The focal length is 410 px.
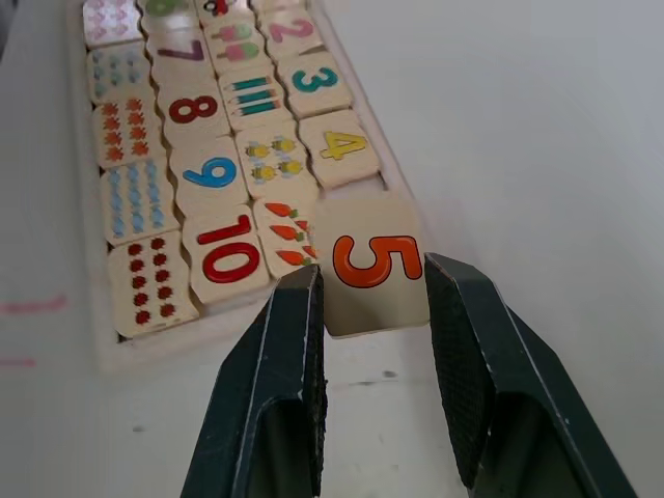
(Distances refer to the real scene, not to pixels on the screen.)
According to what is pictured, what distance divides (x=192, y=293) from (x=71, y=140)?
0.096m

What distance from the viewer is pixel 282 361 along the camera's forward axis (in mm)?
65

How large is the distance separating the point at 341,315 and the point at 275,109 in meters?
0.120

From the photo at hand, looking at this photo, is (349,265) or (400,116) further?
(400,116)

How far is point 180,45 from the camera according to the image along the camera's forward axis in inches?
7.79

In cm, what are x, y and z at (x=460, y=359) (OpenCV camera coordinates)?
(2.3, 2.0, 7.2)

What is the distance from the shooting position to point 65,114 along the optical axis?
0.184 meters

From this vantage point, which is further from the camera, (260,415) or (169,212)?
(169,212)

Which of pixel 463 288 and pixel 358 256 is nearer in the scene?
pixel 463 288

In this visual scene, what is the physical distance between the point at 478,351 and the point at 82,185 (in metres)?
0.169

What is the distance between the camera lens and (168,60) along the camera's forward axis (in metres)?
0.193

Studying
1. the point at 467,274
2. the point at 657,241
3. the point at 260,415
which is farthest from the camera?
the point at 657,241

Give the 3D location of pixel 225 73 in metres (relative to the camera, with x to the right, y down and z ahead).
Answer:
(-0.050, -0.082, 0.191)

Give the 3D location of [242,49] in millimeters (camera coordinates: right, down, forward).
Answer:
(-43, -97, 198)

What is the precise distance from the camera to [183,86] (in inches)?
7.35

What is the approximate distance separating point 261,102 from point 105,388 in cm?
13.2

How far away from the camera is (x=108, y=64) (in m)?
0.192

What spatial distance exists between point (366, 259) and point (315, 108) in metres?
0.110

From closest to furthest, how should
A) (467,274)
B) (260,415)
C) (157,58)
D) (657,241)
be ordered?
(260,415), (467,274), (657,241), (157,58)

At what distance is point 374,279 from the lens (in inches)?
3.84

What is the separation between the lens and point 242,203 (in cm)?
16.3

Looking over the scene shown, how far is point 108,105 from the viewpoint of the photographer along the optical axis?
182 mm

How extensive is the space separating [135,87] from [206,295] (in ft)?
0.359
